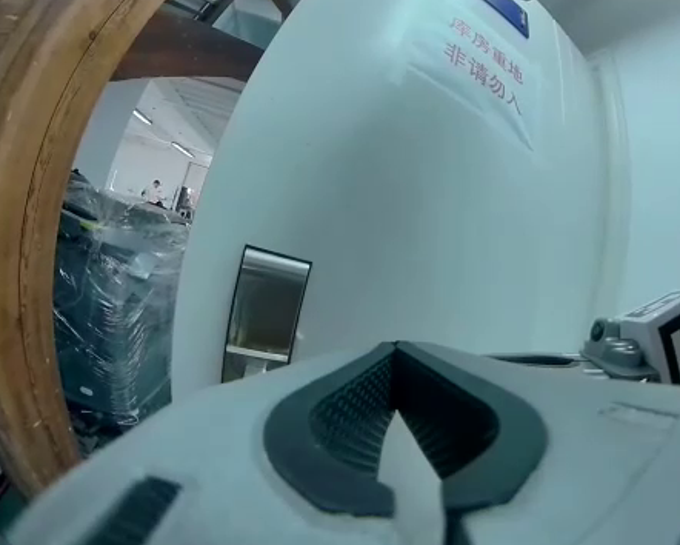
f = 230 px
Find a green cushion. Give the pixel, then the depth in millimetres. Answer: I don't see the green cushion anywhere in the frame.
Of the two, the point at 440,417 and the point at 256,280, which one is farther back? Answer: Depth comparison of the point at 440,417 and the point at 256,280: the farther is the point at 256,280.
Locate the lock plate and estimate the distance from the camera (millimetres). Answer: 266,313, 241 mm
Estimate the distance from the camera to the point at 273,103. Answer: The camera is separated from the point at 273,103 by 208 mm.
